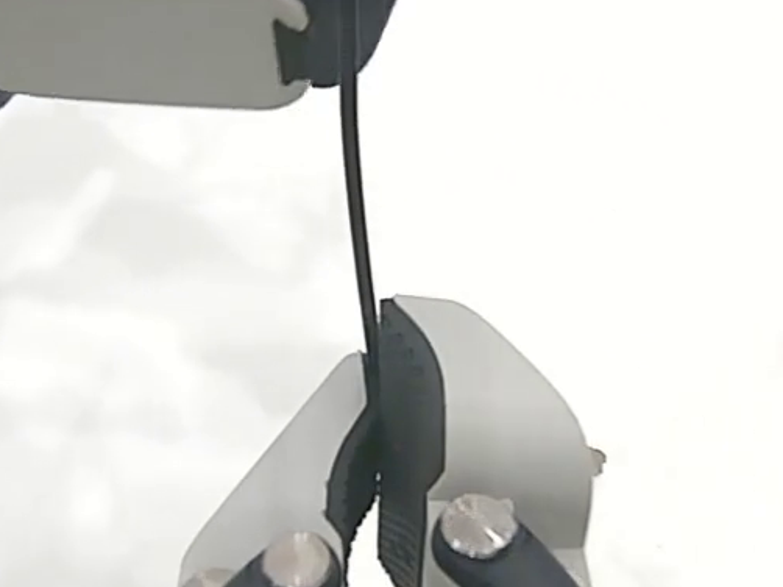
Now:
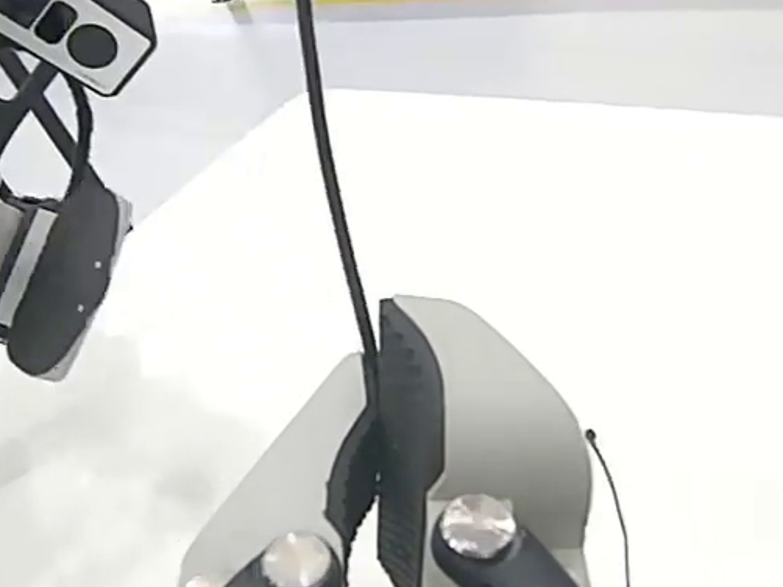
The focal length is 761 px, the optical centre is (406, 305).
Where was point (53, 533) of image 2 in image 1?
[90, 291]
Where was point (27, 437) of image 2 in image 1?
[56, 154]
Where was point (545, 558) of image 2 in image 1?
on the gripper
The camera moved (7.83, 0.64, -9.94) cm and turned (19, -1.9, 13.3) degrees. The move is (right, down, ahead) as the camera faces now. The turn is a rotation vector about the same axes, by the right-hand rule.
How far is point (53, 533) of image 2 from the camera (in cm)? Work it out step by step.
Same point in image 1: (90, 291)
Lens distortion: small
Without the rotation = (90, 291) rotated by (-19, 1.9, -13.3) degrees = (135, 624)
Parallax in y = 624 − 533 = 91 px
Pixels from centre = 624 − 305 = 319 px
Depth = (focal length × move down − pixels from centre × move ahead) ÷ parallax = (761 × 0.64 − 319 × (-9.94)) ÷ 91 = (487.04 − (-3170.86)) ÷ 91 = 3657.9 ÷ 91 = 40.2 cm
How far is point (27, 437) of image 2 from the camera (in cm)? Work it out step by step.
Same point in image 1: (56, 154)
Lens distortion: small
Without the rotation = (56, 154) rotated by (-19, 1.9, -13.3) degrees = (88, 488)
Parallax in x = 88 − 27 = 61 px
Pixels from centre = 88 − 406 = -318 px
Depth = (focal length × move right − pixels from centre × move ahead) ÷ parallax = (761 × 7.83 − (-318) × (-9.94)) ÷ 61 = (5958.63 − 3160.92) ÷ 61 = 2797.71 ÷ 61 = 45.9 cm
